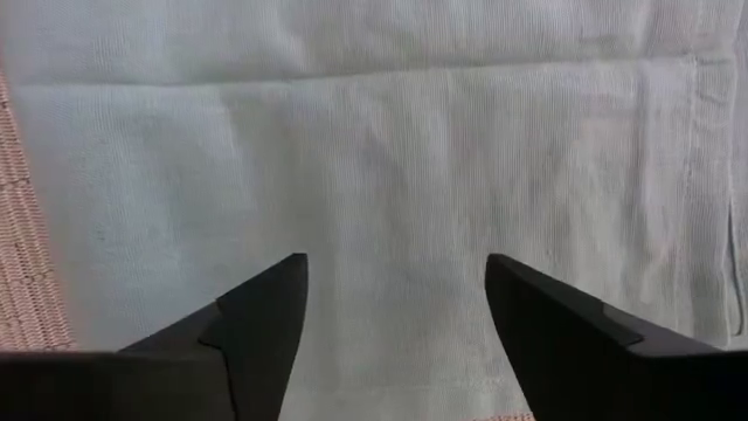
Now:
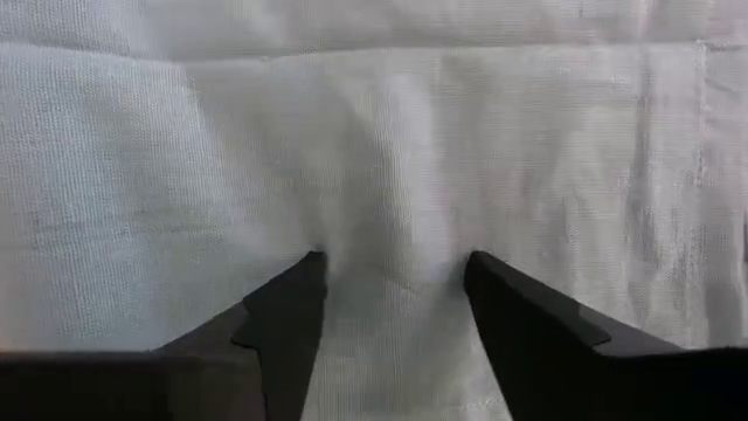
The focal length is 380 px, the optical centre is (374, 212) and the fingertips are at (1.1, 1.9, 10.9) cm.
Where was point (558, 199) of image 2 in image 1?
[560, 203]
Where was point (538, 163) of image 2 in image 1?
[542, 170]
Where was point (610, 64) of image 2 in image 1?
[608, 79]
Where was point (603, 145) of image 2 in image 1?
[601, 154]
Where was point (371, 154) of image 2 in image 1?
[389, 166]
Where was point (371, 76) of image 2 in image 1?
[388, 95]
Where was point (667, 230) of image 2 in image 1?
[658, 228]
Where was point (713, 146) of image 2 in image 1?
[702, 153]
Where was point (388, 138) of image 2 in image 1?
[405, 151]
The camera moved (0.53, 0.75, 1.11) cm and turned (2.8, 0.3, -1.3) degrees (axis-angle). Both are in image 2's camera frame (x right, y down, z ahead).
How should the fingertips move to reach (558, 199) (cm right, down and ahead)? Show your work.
Same point in image 1: (560, 203)
Lens distortion: small
Corrected for the turn = (560, 203) rotated by (-2.8, -0.3, 1.3) degrees = (558, 226)
Parallax in y = 226 - 199 = 27 px
Pixels from centre = 226 - 212 = 14 px
Depth = (focal length · move down - pixels from centre · move ahead) / parallax = (380 · 0.75 - 14 · 1.11) / 27 = (285 - 15.54) / 27 = 269.46 / 27 = 10.0 cm
Right of the camera = (x - centre x) · depth / focal length = (558 - 374) · 10.0 / 380 = 4.8 cm
Down from the camera = (y - centre y) · depth / focal length = (199 - 212) · 10.0 / 380 = -0.3 cm
From the fingertips = (right, down, depth) - fingertips = (4.8, -0.3, 10.0) - (1.1, 1.9, 10.9) = (3.7, -2.2, -0.9) cm
Between the fingers? no
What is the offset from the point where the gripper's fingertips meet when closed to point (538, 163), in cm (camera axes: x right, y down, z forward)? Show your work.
Same point in image 1: (542, 170)
Lens distortion: small
Corrected for the turn = (542, 170) rotated by (-2.8, -0.3, 1.3) degrees = (540, 193)
Parallax in y = 193 - 163 = 30 px
Pixels from centre = 193 - 212 = -19 px
Depth = (focal length · move down - pixels from centre · move ahead) / parallax = (380 · 0.75 - (-19) · 1.11) / 30 = (285 - (-21.09)) / 30 = 306.09 / 30 = 10.2 cm
Right of the camera = (x - centre x) · depth / focal length = (538 - 374) · 10.2 / 380 = 4.4 cm
Down from the camera = (y - centre y) · depth / focal length = (163 - 212) · 10.2 / 380 = -1.3 cm
From the fingertips = (right, down, depth) - fingertips = (4.4, -1.3, 10.2) - (1.1, 1.9, 10.9) = (3.3, -3.2, -0.7) cm
Between the fingers? no
